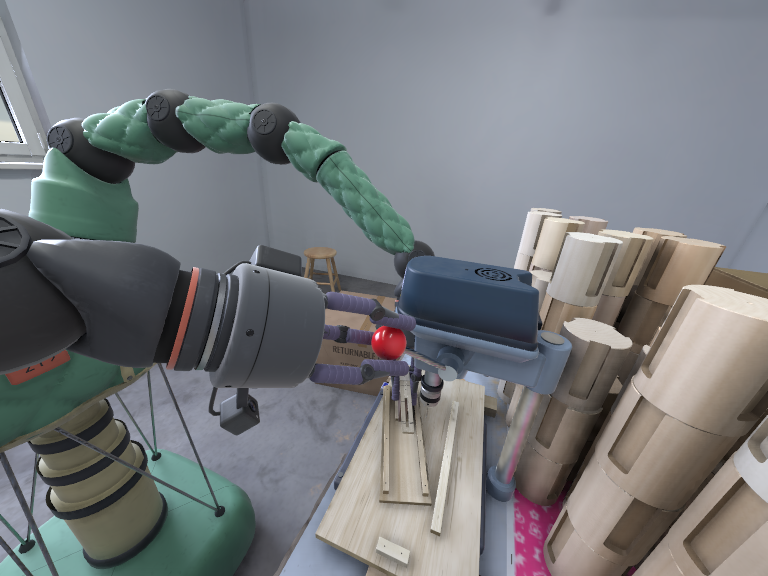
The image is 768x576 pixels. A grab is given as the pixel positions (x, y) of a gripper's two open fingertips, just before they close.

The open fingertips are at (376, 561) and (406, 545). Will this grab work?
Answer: No

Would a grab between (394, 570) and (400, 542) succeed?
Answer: Yes

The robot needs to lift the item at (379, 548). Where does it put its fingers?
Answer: [[387, 572], [397, 536]]

